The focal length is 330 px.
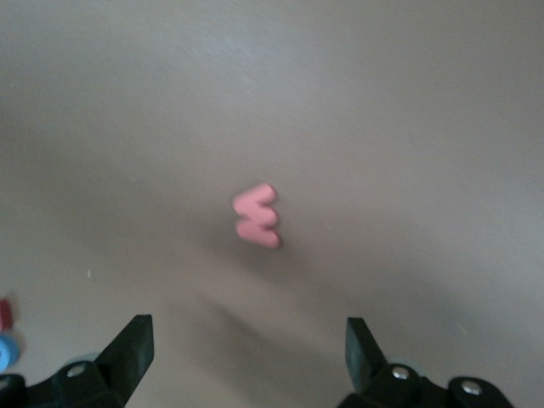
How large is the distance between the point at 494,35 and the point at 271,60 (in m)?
0.119

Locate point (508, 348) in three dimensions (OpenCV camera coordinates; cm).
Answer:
(13.7, 8.4, 19.1)

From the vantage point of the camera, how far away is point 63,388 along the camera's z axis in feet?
0.321

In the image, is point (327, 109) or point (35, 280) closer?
point (327, 109)

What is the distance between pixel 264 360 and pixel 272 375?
1.1cm

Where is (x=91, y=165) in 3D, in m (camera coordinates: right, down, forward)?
(-0.118, -0.026, 0.212)

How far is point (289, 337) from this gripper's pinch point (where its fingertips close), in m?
0.055

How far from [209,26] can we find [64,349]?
0.240 m

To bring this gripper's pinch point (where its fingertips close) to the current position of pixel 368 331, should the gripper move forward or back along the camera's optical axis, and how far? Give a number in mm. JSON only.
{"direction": "back", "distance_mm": 32}

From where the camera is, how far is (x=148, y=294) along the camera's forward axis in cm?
21.8

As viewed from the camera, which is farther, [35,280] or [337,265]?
[35,280]

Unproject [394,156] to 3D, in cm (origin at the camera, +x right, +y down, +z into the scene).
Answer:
(6.8, -2.8, 18.6)

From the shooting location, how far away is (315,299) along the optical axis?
203 millimetres

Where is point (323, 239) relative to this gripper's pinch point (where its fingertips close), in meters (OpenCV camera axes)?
(0.040, -0.039, 0.034)

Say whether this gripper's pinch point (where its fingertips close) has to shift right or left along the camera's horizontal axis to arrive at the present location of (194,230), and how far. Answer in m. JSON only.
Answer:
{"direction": "left", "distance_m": 0.040}

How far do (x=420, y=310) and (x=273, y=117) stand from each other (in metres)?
0.144

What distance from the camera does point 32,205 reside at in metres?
0.221

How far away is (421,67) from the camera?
17.9 centimetres

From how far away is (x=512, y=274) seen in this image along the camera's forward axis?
18.6 cm

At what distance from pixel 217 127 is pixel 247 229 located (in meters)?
0.064

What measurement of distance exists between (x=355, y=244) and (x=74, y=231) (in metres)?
0.184

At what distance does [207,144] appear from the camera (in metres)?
0.200

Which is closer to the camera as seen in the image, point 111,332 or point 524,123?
point 524,123

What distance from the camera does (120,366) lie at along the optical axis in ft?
0.385

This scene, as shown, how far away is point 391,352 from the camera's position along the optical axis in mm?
201
